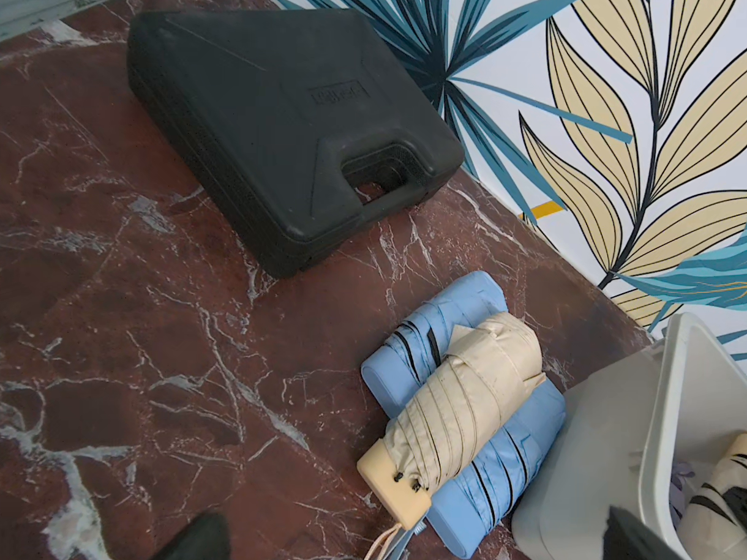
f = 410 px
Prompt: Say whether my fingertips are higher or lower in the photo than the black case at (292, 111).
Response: lower

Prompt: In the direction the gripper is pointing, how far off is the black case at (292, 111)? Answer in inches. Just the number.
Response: 10.8

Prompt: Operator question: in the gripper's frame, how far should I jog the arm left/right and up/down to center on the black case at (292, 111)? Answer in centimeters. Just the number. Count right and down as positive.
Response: (-9.0, -6.3)

